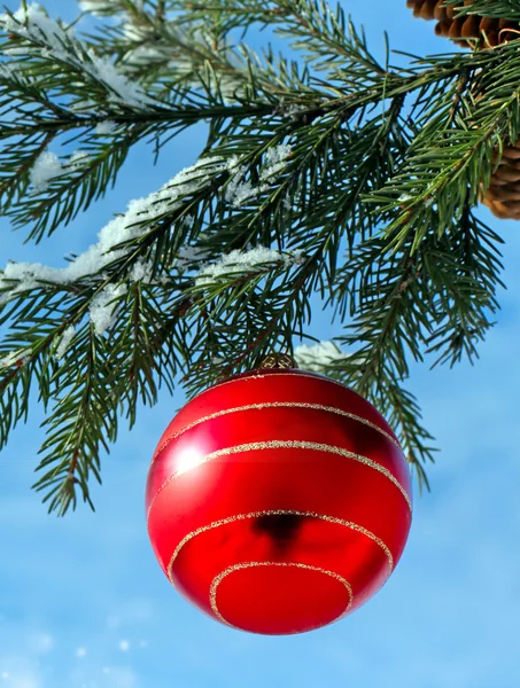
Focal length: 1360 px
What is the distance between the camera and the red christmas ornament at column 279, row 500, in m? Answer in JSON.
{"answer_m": 0.397}
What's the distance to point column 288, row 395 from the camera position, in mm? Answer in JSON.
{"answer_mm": 413}
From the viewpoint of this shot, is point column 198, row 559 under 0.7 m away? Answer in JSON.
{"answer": true}
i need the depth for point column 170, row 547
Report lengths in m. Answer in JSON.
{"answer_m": 0.414}
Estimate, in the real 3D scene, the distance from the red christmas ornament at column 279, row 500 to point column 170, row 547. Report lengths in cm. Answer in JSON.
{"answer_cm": 4.1}
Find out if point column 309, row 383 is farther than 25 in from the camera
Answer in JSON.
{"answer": false}
